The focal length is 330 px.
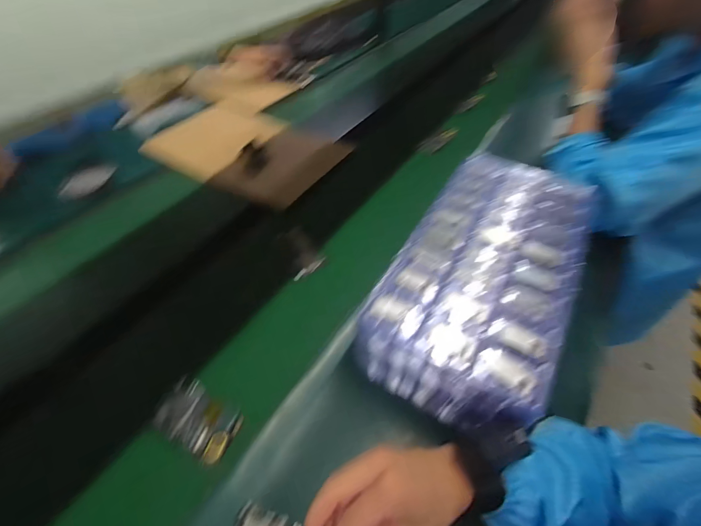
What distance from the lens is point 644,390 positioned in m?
1.18

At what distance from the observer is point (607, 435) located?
0.38 m

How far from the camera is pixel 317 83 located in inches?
46.76

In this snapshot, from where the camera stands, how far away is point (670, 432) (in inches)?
13.87

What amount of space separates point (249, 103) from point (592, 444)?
3.818ft

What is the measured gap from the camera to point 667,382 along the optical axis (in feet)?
3.73

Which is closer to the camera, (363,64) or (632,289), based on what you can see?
(632,289)

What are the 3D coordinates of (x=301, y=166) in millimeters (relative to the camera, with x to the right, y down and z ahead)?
(-119, -237, 814)

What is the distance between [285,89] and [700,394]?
1.74 metres

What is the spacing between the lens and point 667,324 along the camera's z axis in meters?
1.02

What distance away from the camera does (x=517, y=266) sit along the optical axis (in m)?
0.43

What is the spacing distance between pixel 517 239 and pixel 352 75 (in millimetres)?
1023

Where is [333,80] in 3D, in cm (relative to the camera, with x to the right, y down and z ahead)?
(-5.9, -65.4, 119.2)

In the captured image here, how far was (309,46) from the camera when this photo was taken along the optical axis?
1.29 meters

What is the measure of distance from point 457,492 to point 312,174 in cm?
68.4

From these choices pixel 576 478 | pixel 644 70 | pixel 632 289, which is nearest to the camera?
pixel 576 478

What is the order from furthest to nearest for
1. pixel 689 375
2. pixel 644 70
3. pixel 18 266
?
pixel 689 375 → pixel 644 70 → pixel 18 266

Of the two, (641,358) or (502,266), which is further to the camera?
(641,358)

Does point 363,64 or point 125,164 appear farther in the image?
point 363,64

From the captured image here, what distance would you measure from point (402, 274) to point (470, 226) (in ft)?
0.43

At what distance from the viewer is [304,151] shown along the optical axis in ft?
2.77

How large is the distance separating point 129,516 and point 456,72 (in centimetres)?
144.4

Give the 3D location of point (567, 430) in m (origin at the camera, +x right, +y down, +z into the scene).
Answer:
(0.246, 0.189, 0.377)
